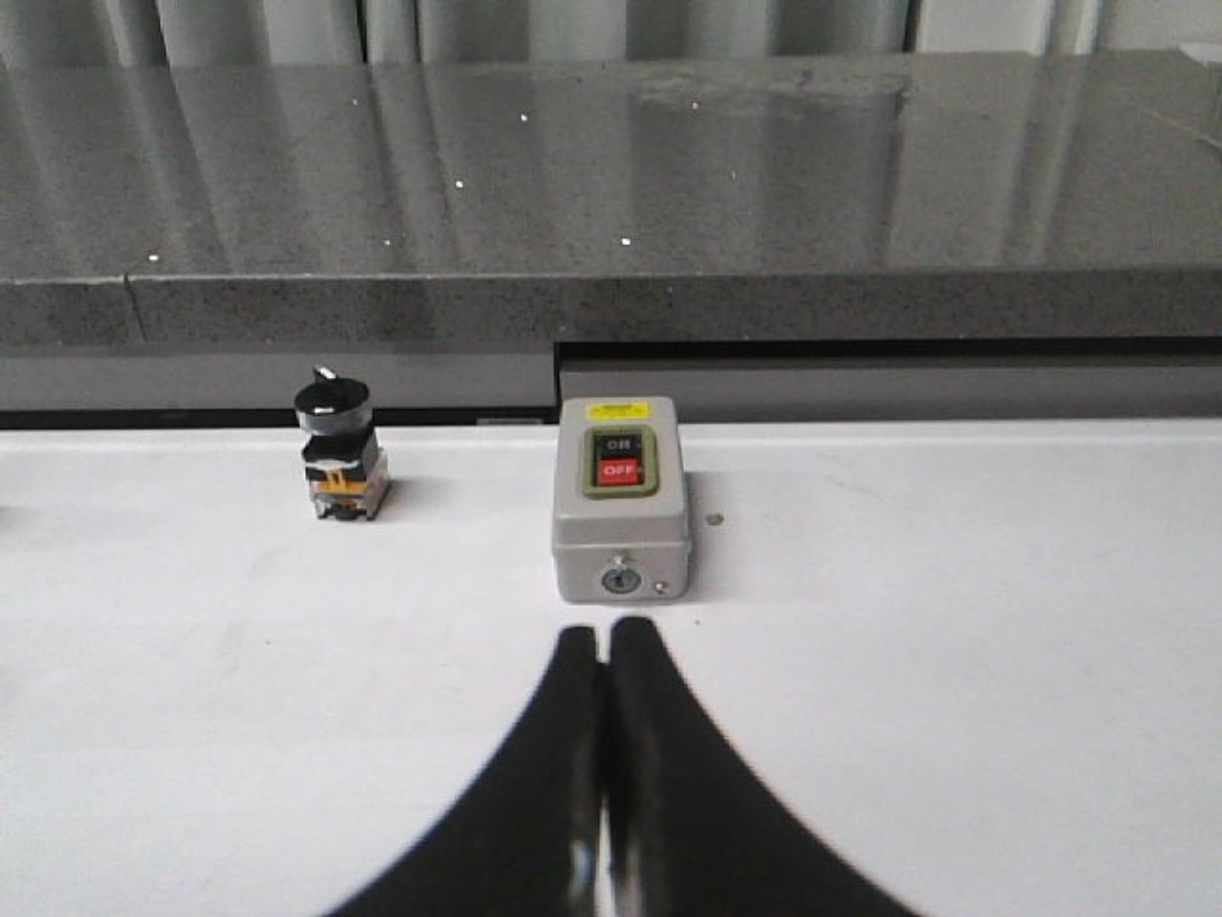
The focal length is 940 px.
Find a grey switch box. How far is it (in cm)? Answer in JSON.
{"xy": [621, 539], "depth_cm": 39.2}
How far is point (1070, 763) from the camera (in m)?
0.34
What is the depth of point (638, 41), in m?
1.07
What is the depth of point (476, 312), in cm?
50.0
